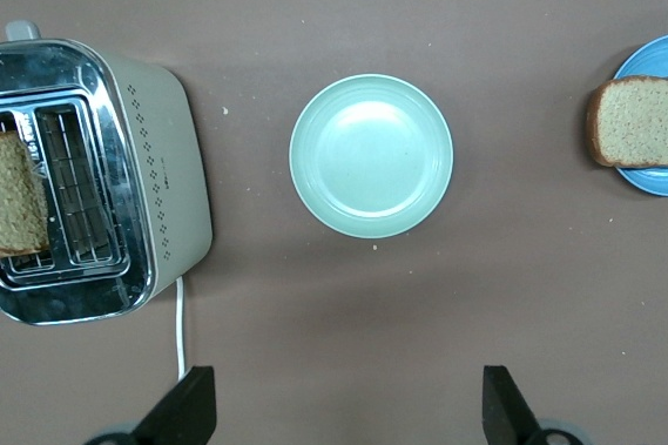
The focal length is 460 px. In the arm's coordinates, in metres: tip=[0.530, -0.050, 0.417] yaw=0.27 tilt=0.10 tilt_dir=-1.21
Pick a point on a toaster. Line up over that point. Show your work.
Toaster: pixel (102, 121)
Going straight down, the gripper lands at: (367, 190)
Gap right in the picture ≈ -0.221 m
Gap up in the picture ≈ 0.093 m
Picture right, in the arm's axes = (cos(yaw), sin(yaw)) = (cos(0.27), sin(0.27)) = (0.964, 0.267)
Picture up, in the arm's axes = (-sin(yaw), cos(yaw)) = (-0.267, 0.964)
Move = gap right × picture right + gap up × picture up = -0.221 × (0.964, 0.267) + 0.093 × (-0.267, 0.964) = (-0.238, 0.031) m
New position = tip + move = (0.530, -0.050) + (-0.238, 0.031) = (0.292, -0.019) m
Distance to move = √((-0.238)² + 0.031²) = 0.240 m
Lined up already (within 0.02 m)? 0.240 ≥ 0.02, so no
